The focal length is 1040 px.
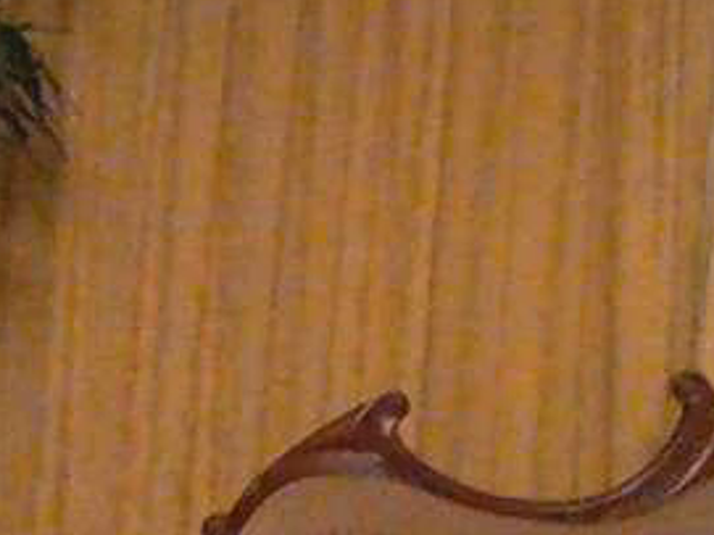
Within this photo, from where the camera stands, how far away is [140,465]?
2.507 meters

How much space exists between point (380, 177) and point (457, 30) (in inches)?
15.55

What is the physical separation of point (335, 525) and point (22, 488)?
1016 millimetres

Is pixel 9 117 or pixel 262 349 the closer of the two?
pixel 9 117

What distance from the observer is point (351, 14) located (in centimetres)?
252.8

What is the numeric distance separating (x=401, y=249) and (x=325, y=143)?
312 mm

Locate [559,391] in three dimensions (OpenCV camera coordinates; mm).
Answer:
(485, 298, 2482)

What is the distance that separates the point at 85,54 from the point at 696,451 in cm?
167.6

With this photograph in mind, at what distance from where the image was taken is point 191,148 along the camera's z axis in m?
2.527

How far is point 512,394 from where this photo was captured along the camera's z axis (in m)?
2.482

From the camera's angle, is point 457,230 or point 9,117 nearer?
point 9,117

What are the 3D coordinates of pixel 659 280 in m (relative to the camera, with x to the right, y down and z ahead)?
(0.707, 0.033, 2.443)

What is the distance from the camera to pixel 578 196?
248.6 centimetres

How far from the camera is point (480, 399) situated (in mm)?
2481

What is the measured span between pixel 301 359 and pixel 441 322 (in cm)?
34.7

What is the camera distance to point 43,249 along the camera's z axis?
2520 millimetres

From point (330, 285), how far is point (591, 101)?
75.5cm

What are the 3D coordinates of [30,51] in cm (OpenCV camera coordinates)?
(-64.3, -42.3, 205.0)

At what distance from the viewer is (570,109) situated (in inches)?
98.44

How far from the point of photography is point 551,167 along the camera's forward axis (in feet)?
8.185
